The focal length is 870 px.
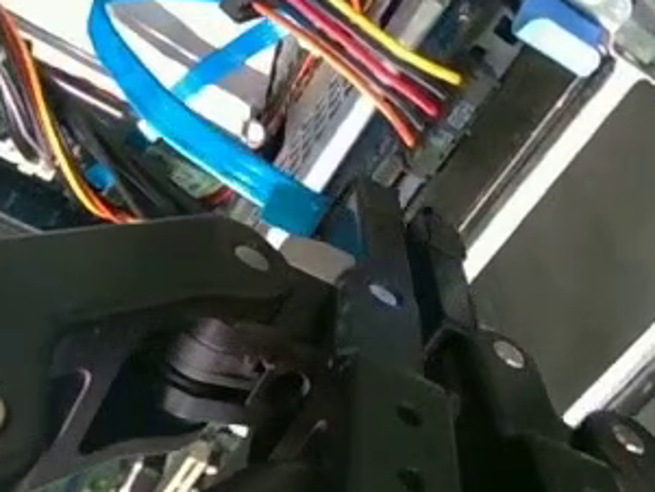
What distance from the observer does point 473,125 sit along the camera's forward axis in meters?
0.176

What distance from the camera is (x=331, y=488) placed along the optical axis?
8.2 centimetres

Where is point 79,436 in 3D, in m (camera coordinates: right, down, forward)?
(-0.029, 0.022, 0.099)

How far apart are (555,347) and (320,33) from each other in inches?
5.05

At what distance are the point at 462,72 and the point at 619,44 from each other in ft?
0.100

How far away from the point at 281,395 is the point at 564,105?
3.77 inches

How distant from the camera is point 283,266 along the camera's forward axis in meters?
0.119

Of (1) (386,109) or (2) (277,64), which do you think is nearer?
(1) (386,109)

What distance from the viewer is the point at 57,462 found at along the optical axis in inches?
3.83

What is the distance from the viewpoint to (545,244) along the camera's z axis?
0.292 meters

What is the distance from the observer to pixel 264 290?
0.368 feet

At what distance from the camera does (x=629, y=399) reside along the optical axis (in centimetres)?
19.1

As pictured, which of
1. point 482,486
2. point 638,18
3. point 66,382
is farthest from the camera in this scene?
point 638,18

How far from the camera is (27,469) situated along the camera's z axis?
72 mm

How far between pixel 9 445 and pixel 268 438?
0.149 feet

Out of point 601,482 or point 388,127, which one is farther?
point 388,127

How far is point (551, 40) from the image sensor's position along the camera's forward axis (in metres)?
0.159

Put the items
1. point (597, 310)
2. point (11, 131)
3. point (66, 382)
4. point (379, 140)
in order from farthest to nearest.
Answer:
point (11, 131) → point (597, 310) → point (379, 140) → point (66, 382)

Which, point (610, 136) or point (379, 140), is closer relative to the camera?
point (379, 140)

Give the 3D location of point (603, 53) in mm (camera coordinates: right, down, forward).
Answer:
(55, -38, 172)

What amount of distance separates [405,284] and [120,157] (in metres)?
0.165

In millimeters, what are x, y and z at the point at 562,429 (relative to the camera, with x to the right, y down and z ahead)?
(33, 26, 119)
